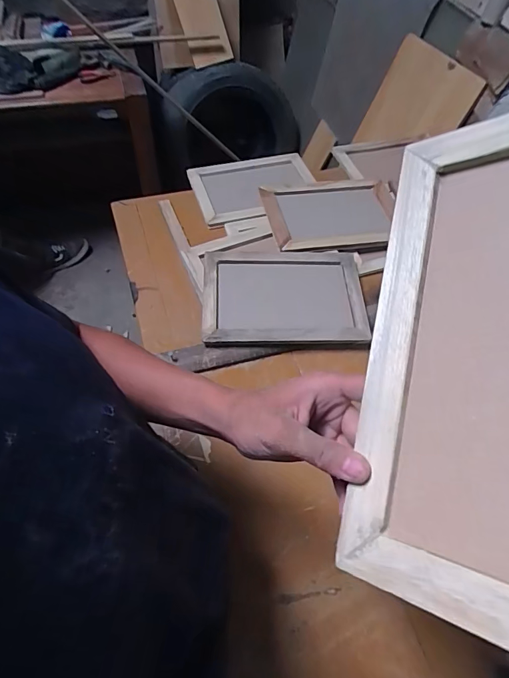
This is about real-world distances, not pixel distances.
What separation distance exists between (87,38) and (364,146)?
941mm

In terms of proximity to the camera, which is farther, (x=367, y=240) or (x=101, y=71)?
(x=101, y=71)

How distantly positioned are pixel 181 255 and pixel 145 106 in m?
0.72

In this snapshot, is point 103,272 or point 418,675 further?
point 103,272

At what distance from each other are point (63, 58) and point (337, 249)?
1087 mm

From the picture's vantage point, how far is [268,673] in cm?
48.1

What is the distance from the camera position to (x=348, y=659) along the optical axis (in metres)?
0.50

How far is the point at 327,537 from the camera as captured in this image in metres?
0.57

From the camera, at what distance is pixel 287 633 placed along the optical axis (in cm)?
50.7

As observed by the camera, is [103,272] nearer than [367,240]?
No

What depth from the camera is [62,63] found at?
1227 millimetres

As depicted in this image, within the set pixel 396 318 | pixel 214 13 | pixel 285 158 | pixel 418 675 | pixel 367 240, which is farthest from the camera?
pixel 214 13

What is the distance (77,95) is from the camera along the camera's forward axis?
120.9 cm

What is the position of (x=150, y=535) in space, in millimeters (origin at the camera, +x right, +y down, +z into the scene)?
(-69, 131, 271)

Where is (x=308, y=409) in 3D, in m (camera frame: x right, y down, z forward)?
(0.038, 0.050, 0.288)

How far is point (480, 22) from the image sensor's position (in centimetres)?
102.8

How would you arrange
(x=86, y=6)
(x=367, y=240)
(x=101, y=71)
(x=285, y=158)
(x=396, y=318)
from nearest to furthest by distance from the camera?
(x=396, y=318)
(x=367, y=240)
(x=285, y=158)
(x=101, y=71)
(x=86, y=6)

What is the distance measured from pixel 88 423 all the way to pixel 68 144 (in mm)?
1502

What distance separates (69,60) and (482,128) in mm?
1380

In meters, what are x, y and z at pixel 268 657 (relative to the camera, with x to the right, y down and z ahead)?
(0.017, 0.383, 0.491)

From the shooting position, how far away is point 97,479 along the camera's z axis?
0.24m

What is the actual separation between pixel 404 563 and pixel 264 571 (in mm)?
378

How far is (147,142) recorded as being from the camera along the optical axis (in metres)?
1.33
